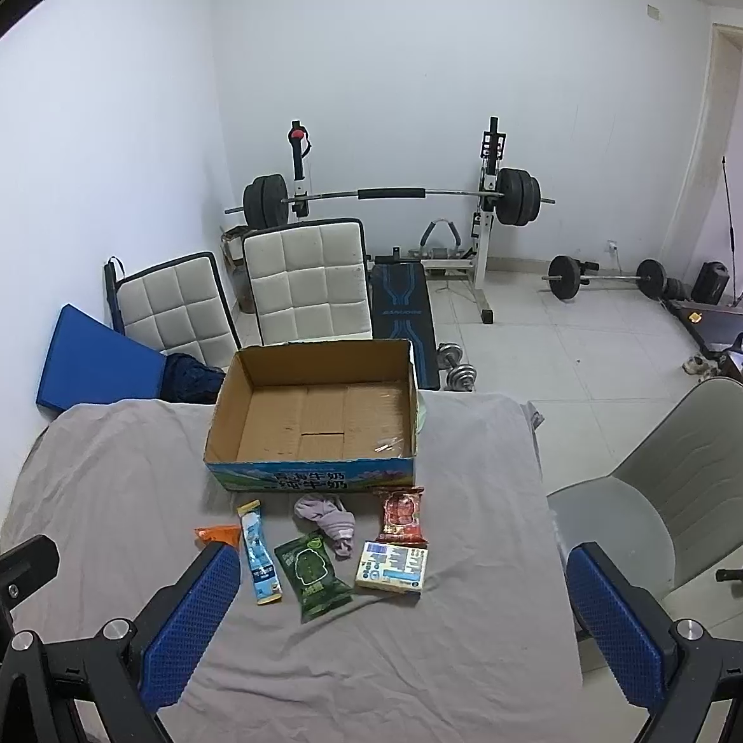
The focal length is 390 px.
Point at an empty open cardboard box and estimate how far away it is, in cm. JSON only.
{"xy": [317, 413], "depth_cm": 82.4}
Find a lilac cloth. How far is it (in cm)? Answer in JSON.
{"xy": [331, 518], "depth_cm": 67.8}
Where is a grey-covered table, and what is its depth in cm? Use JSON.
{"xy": [406, 649], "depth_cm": 57.4}
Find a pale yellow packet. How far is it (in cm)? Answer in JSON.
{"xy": [394, 566], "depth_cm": 63.7}
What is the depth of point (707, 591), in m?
1.22
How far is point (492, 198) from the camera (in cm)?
173.1
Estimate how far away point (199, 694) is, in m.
0.48
